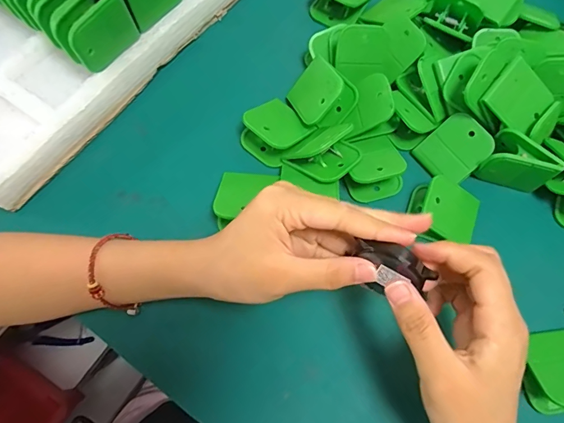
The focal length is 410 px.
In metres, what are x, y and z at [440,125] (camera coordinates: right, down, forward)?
(0.137, -0.074, 0.338)

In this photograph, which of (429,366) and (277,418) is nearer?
(429,366)

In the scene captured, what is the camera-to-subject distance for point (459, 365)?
0.20 m

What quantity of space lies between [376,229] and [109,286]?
17.2cm

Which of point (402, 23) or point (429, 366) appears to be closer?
point (429, 366)

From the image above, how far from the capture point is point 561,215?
325 millimetres

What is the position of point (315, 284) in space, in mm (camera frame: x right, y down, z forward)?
(20, 41, 230)

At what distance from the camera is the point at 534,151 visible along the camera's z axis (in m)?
0.30

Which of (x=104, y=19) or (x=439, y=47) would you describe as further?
(x=439, y=47)

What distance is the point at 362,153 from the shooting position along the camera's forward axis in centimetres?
33.1

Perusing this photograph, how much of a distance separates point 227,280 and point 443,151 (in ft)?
0.71

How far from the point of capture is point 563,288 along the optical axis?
1.040 feet

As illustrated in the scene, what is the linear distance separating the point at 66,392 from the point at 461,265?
0.63 meters

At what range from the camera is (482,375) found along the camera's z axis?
200 mm

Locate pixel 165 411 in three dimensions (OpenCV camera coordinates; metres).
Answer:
(-0.118, 0.207, 0.433)

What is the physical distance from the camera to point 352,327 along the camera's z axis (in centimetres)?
30.3

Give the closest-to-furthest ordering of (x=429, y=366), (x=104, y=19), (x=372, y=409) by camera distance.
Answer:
(x=429, y=366) < (x=372, y=409) < (x=104, y=19)

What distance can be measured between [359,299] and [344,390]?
6.6 cm

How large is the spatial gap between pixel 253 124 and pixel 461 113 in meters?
0.17

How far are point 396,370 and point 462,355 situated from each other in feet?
0.29

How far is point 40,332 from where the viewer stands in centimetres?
67.6

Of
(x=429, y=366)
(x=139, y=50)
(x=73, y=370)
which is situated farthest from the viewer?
(x=73, y=370)

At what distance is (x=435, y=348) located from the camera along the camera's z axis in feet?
0.67
